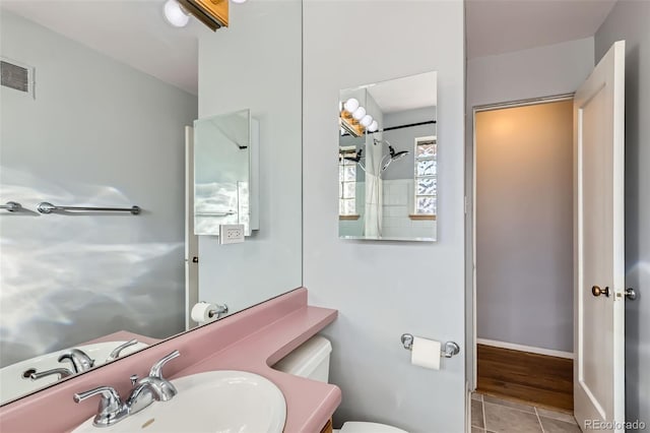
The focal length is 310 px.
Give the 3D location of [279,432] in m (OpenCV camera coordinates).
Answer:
(-0.10, 0.49, 0.71)

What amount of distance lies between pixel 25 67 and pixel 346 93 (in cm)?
117

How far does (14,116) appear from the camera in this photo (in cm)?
71

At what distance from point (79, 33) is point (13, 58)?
0.58 feet

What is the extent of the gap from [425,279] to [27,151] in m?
1.39

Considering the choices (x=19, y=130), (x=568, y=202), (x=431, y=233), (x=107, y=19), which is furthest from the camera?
(x=568, y=202)

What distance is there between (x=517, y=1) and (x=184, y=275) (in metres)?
2.28

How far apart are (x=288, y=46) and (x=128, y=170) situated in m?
1.18

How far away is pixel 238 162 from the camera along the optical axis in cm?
144

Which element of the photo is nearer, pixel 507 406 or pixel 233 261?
pixel 233 261

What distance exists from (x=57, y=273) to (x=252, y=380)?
1.90ft

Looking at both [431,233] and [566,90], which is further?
[566,90]

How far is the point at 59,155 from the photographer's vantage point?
77 centimetres

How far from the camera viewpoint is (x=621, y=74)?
1.48m

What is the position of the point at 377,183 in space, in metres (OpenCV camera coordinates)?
(0.25, -0.16, 1.49)

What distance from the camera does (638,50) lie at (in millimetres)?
1579

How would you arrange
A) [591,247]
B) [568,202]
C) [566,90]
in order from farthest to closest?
[568,202] → [566,90] → [591,247]

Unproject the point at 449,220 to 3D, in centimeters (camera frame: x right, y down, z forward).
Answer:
(54, 2, 135)

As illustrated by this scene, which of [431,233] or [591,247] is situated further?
[591,247]

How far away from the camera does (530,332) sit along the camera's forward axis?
3.05m

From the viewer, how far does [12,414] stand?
64cm

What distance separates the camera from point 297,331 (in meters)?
1.31

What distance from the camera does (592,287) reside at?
69.0 inches
